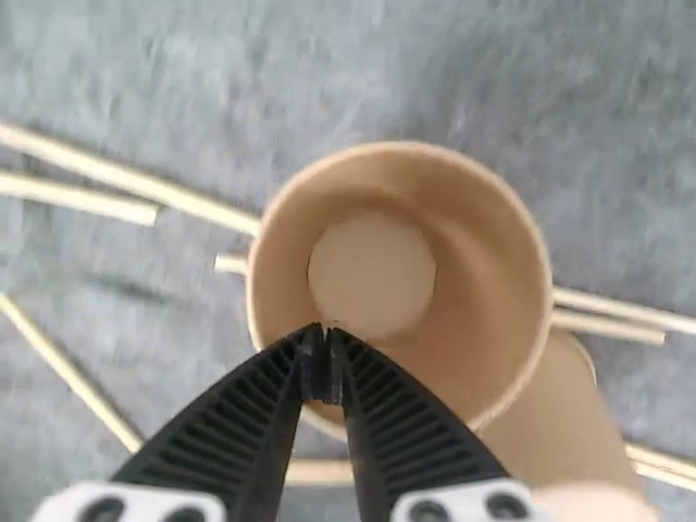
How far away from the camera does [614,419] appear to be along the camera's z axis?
24.5 cm

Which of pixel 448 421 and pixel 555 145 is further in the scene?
pixel 555 145

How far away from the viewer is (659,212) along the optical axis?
0.665ft

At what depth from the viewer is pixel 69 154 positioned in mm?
198

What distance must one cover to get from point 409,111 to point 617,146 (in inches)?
3.23

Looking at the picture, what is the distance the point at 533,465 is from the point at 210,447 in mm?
112

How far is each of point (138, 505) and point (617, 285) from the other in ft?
0.683

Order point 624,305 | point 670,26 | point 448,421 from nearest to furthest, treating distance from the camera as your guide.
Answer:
point 448,421 < point 670,26 < point 624,305

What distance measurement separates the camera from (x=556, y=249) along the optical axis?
210 millimetres

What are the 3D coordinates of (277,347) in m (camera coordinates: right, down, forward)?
(-0.016, 0.022, 0.119)

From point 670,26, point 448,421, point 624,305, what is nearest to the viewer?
point 448,421

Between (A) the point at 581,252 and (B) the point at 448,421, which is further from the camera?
(A) the point at 581,252

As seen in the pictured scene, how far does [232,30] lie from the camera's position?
0.587 feet

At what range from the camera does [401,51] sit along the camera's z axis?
0.180m

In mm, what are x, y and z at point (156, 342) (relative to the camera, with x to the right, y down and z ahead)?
(-89, 40, 234)

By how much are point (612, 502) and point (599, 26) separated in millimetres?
158

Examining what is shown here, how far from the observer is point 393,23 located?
0.177 meters

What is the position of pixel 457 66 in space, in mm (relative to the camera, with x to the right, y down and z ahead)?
(42, -70, 182)

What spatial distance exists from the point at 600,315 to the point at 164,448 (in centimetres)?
19.9

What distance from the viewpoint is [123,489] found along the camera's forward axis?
2.94 inches

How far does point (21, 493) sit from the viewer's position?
278mm

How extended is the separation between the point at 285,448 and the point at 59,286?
16.8 centimetres
